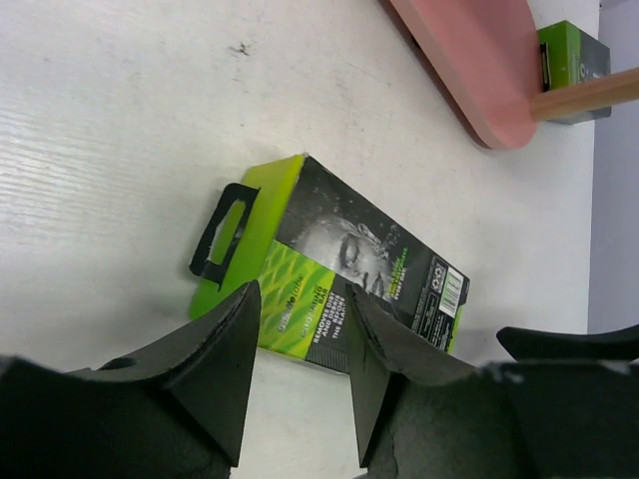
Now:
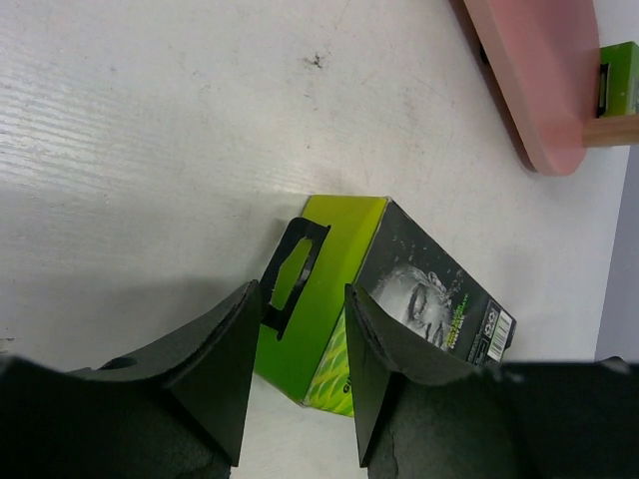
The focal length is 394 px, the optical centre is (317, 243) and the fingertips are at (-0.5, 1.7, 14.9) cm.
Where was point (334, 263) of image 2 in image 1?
[262, 217]
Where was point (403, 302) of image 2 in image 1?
[333, 250]
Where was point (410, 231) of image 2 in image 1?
[332, 184]
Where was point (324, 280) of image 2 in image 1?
[254, 233]
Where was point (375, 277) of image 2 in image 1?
[299, 225]
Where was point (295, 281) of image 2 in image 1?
[231, 238]
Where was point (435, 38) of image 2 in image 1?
[362, 27]
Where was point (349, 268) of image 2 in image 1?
[273, 218]
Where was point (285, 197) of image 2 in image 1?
[222, 170]
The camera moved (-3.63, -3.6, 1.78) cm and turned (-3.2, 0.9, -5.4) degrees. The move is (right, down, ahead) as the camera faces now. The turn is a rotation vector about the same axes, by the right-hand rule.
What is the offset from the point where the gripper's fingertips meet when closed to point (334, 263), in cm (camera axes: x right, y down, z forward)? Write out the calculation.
In image 1: (262, 217)
Lens distortion: small
With the camera's turn undone = (262, 217) rotated by (3.2, -0.9, 5.4) degrees = (259, 189)
Parallax in x = 259 - 334 = -75 px
Pixels from centre = 259 - 317 = -58 px
Depth = (focal length * move right - pixels from centre * move ahead) / parallax = (394 * (-3.63) - (-58) * 1.78) / (-75) = (-1430.22 - (-103.24)) / (-75) = -1326.98 / (-75) = 17.7 cm
Right of the camera = (x - centre x) * depth / focal length = (334 - 317) * 17.7 / 394 = 0.8 cm
Down from the camera = (y - centre y) * depth / focal length = (263 - 243) * 17.7 / 394 = 0.9 cm
Offset = (right, down, depth) - fingertips = (0.8, 0.9, 17.7) - (-0.5, 1.7, 14.9) = (1.3, -0.8, 2.8) cm
Would the fingertips close on that exact spot? no
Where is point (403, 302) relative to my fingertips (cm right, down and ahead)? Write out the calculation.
In image 1: (333, 250)
Lens distortion: small
With the camera's turn undone = (333, 250) rotated by (3.2, -0.9, 5.4) degrees = (327, 229)
Parallax in x = 327 - 403 = -76 px
Pixels from centre = 327 - 317 = 10 px
Depth = (focal length * move right - pixels from centre * move ahead) / parallax = (394 * (-3.63) - 10 * 1.78) / (-76) = (-1430.22 - 17.8) / (-76) = -1448.02 / (-76) = 19.1 cm
Right of the camera = (x - centre x) * depth / focal length = (403 - 317) * 19.1 / 394 = 4.2 cm
Down from the camera = (y - centre y) * depth / focal length = (302 - 243) * 19.1 / 394 = 2.9 cm
Offset = (right, down, depth) - fingertips = (4.2, 2.9, 19.1) - (-0.5, 1.7, 14.9) = (4.7, 1.2, 4.2) cm
Would the fingertips close on that exact spot? no
